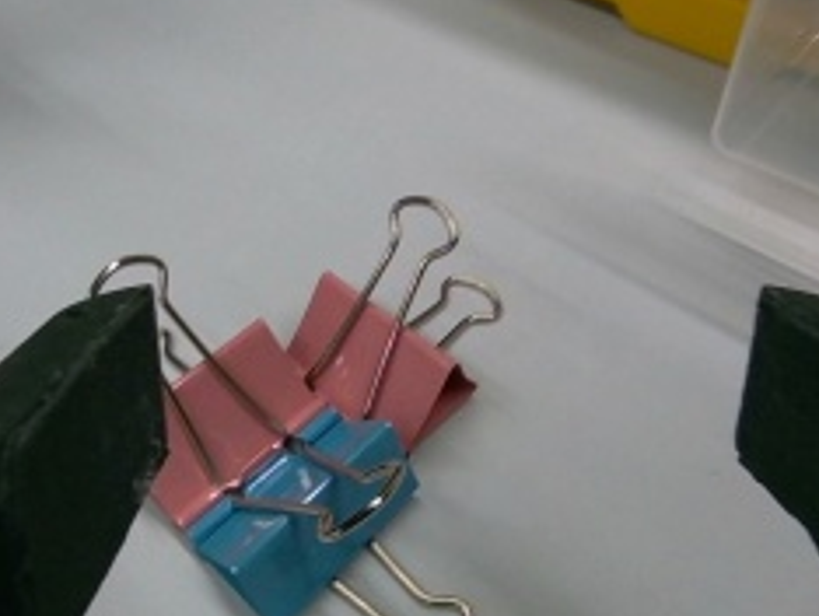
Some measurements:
Question: If the camera stays put, does the blue clip at <285, 533> need to go right or left to end up horizontally centred?
Answer: right

Question: Given the location of the pink binder clip at <386, 376>, what camera-frame translation (left/right, up/down, forward/back) would bring the blue clip at <285, 533> to it? Use metres.
Answer: right by 0.020 / up by 0.028 / forward by 0.023

Question: Is the width of the blue clip at <285, 533> under 0.04 meters? Reply YES or NO.
Answer: YES

